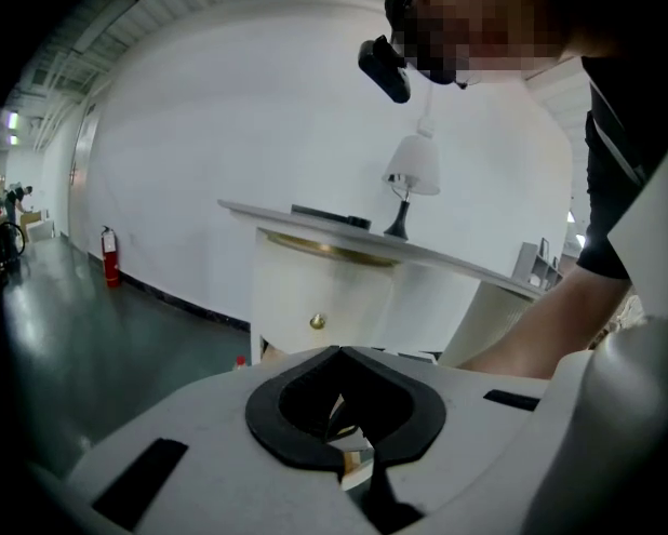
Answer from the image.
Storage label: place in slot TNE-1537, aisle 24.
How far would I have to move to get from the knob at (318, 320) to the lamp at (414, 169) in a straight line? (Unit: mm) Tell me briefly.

Around 501mm.

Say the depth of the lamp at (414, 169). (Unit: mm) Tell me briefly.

Approximately 424mm.

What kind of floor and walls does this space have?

It is an indoor space with a smooth, shiny dark grey-green floor and plain white walls.

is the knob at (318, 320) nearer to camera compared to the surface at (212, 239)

yes

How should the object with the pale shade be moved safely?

Hold it by its dark base and keep it upright, without squeezing or pulling on the shade.

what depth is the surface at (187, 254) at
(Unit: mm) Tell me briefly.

756mm.

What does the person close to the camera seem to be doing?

Operating or adjusting the gripper device

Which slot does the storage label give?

The storage label gives slot TNE-1537.

